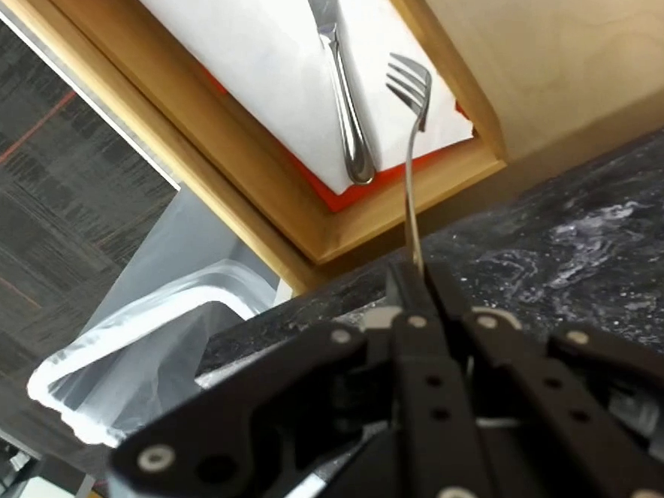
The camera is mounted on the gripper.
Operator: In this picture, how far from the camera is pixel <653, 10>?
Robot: About 33.3 cm
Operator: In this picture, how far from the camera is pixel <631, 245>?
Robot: About 25.2 cm
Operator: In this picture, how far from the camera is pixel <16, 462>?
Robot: About 241.2 cm
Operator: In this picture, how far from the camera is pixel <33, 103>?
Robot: About 133.6 cm
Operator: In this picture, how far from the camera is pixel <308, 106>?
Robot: About 38.5 cm
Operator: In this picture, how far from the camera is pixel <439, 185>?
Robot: About 36.2 cm
